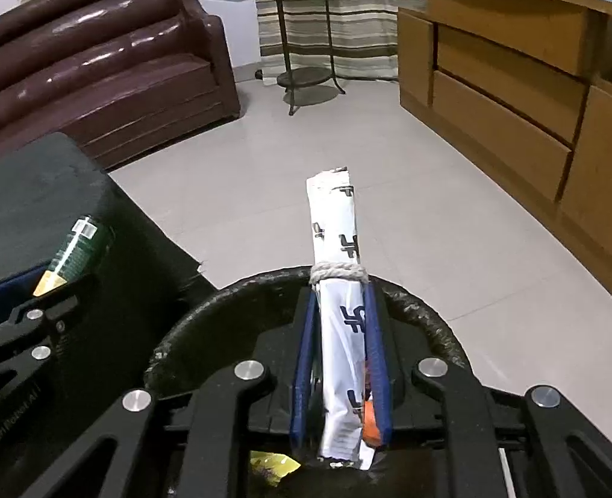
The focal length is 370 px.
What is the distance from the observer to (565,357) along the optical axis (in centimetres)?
63.7

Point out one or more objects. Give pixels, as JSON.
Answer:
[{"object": "string-tied silver packet", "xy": [337, 277]}]

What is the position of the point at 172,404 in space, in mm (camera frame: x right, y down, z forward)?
(-30, 35, 73)

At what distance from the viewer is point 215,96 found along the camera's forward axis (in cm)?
158.5

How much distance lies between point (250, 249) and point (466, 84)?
86.9cm

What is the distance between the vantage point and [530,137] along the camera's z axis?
834 millimetres

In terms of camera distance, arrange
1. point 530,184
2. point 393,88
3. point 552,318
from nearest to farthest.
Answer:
point 552,318 → point 530,184 → point 393,88

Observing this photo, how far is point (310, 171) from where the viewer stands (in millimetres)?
1297

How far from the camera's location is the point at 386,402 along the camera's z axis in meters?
0.070

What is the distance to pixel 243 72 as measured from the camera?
2095 mm

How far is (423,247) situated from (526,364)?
1.382 ft

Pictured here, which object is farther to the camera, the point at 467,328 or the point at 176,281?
the point at 467,328

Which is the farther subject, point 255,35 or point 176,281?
point 255,35

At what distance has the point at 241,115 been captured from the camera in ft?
5.703

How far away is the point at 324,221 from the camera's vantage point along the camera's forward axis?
133 mm

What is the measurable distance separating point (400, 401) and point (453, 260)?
90.5 centimetres

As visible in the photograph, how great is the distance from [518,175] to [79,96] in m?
1.932

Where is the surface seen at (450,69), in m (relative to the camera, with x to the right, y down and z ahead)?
(0.488, -0.607, 1.089)
